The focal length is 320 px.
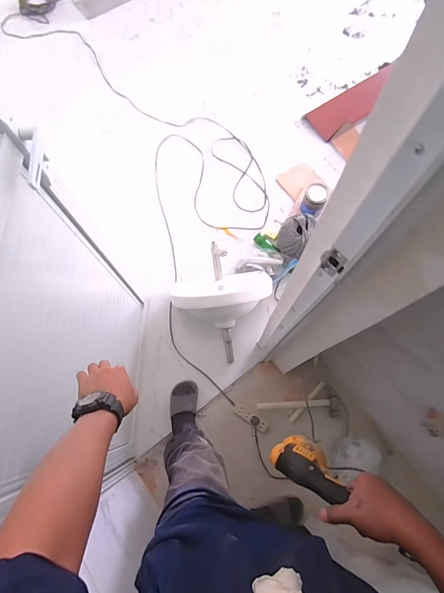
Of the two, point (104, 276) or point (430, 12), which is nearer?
point (430, 12)

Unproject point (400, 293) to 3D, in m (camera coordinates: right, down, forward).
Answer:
(0.229, -0.004, 0.416)

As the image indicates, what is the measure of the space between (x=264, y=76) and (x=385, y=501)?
2086mm

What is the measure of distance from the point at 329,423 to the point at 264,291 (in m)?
0.57

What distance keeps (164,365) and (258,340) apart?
1.334 feet

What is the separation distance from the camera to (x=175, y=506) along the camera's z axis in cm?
58.4

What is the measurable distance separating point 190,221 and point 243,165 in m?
0.41

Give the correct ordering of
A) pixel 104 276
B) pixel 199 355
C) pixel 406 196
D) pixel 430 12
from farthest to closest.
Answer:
pixel 199 355 > pixel 104 276 > pixel 406 196 > pixel 430 12

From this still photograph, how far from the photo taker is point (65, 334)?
74.4 cm

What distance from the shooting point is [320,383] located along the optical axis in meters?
1.33

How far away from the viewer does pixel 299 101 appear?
5.921 ft

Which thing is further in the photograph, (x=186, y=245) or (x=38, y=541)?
(x=186, y=245)

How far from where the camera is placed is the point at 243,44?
194.5 centimetres

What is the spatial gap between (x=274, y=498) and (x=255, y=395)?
36.1 centimetres

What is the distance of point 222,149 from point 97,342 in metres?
1.23

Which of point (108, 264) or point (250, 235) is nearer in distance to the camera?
point (108, 264)

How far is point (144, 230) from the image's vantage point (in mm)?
1538

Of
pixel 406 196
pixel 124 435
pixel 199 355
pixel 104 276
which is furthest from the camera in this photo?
pixel 199 355

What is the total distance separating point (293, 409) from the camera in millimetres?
1288

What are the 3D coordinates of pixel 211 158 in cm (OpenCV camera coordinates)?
(-5.5, -71.2, 168.2)

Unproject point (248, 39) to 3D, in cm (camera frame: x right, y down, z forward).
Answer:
(15.9, -155.0, 195.9)

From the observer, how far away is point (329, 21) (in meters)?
1.93

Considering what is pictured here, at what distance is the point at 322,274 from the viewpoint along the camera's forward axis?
0.51m
